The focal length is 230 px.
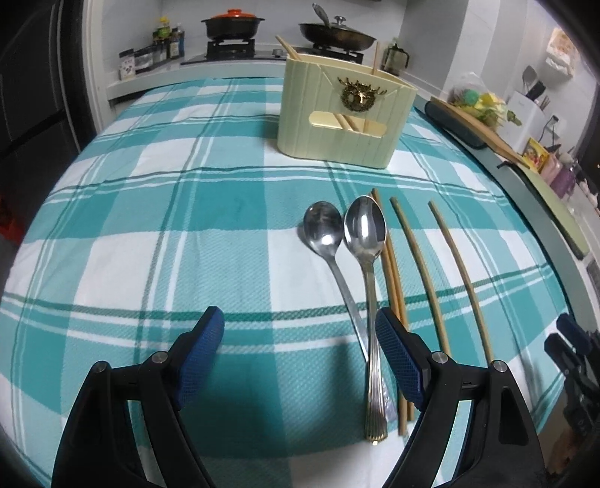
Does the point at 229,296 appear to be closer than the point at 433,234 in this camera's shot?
Yes

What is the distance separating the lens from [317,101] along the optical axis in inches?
8.43

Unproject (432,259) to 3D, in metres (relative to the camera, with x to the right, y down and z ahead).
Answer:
(0.134, 0.011, 0.202)

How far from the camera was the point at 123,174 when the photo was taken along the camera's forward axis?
0.222 meters

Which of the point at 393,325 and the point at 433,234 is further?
the point at 433,234

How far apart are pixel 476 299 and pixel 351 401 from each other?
16.2 centimetres

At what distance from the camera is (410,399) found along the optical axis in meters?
0.066

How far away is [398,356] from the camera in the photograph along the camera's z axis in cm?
8.5

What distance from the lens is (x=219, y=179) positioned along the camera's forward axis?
23.1 cm

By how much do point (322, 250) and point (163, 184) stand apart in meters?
0.185

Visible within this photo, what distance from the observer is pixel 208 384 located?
0.115 m

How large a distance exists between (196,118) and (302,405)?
0.424m

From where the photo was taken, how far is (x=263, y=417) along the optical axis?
10.8 cm

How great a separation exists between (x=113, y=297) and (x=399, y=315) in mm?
220

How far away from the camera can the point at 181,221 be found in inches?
7.44

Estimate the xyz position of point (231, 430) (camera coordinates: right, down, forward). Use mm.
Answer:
(-39, 105, 100)

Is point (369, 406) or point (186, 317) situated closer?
point (369, 406)
